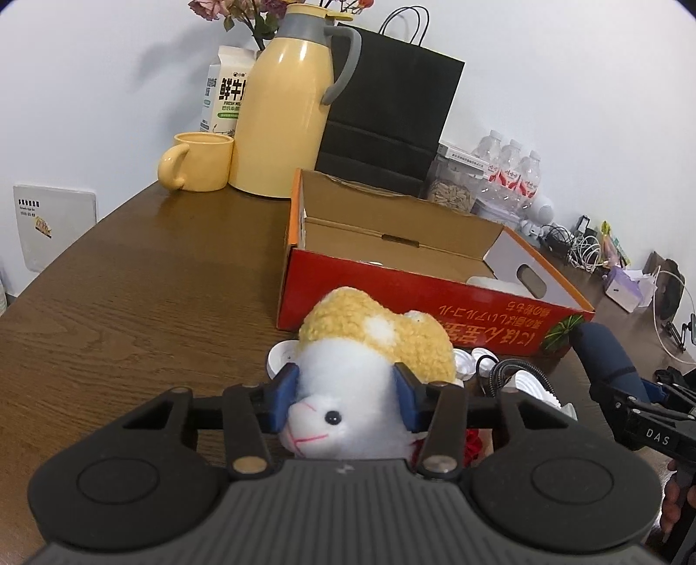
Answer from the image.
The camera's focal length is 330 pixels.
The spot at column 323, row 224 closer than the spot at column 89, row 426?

no

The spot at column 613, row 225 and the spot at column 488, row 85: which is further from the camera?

the spot at column 613, row 225

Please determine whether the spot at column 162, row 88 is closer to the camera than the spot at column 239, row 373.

no

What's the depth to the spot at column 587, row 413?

9.9 in

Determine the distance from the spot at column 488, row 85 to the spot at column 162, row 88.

30.0 in

